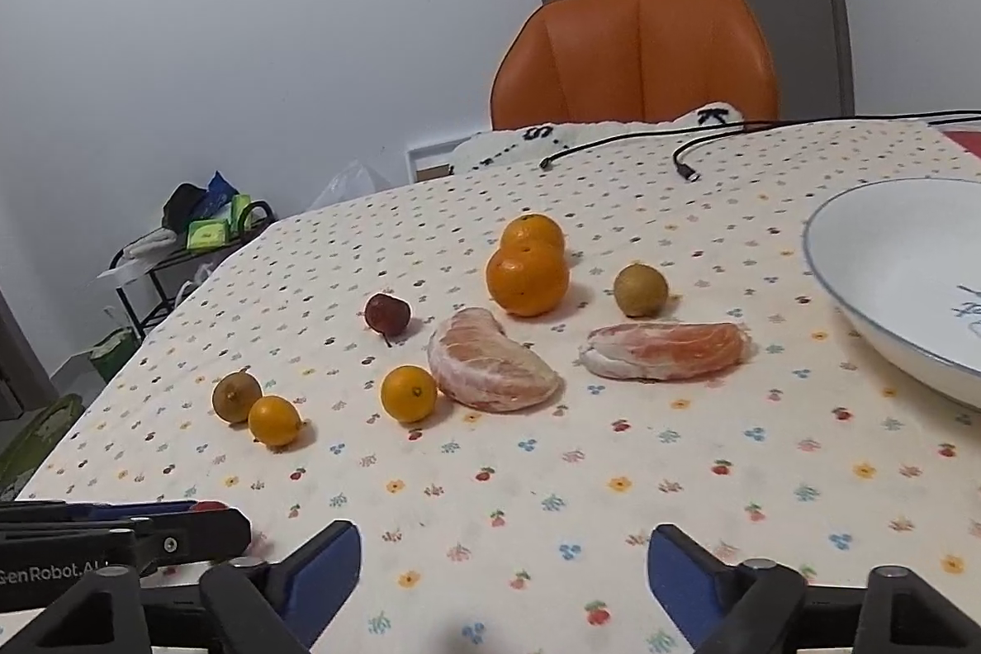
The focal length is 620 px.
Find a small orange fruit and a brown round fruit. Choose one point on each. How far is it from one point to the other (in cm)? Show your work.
Small orange fruit: at (528, 280), depth: about 31.3 cm
Brown round fruit: at (239, 392), depth: about 30.4 cm
Difference across the image: about 16.2 cm
Depth difference = 31.3 - 30.4 = 0.9 cm
Distance = sqrt(difference across the image^2 + depth difference^2) = sqrt(16.2^2 + 0.9^2) = 16.2 cm
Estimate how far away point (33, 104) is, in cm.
169.2
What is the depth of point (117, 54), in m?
1.600
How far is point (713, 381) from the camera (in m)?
0.253
